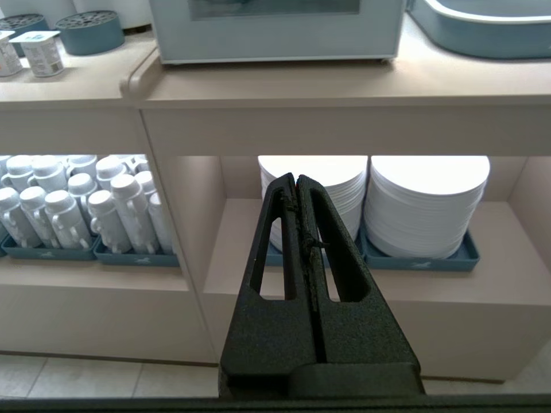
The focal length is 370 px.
Input: Depth to the spot at pixel (522, 241), please. I need it in mm. A rough figure will do. Just the number.
Output: 958
Input: What distance separates the spot at pixel (531, 355) from the camera, in mm? A rough figure will do. Just the number.
Output: 974
Input: depth from camera for the spot at pixel (488, 201)
I need it in mm. A rough figure will do. Just the number.
Output: 1054
Input: Which has the larger distance to the camera, the spot at pixel (34, 389) or the spot at pixel (276, 152)?
Output: spot at pixel (34, 389)
Input: How far does the spot at pixel (183, 70) lie from the point of view of this shot, in mm? A rough figure will do. Just the number.
Output: 610
Input: What's the distance from my viewpoint to the spot at pixel (99, 232), in mm? A rough figure will do. Just the number.
Output: 893
Input: Calculate the distance from the spot at pixel (488, 201) to the spot at pixel (34, 389). I need it in mm. A rough figure will do. Just the number.
Output: 1437
